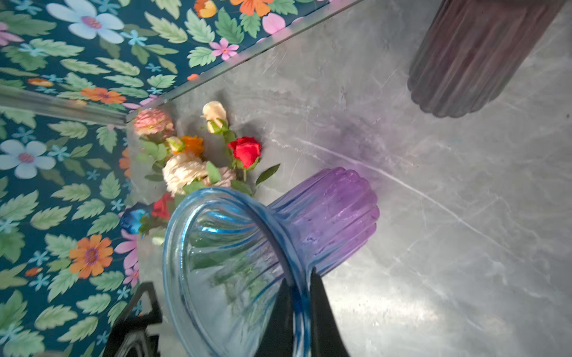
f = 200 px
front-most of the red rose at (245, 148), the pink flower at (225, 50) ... The red rose
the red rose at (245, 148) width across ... 48 mm
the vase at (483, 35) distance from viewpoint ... 143 mm
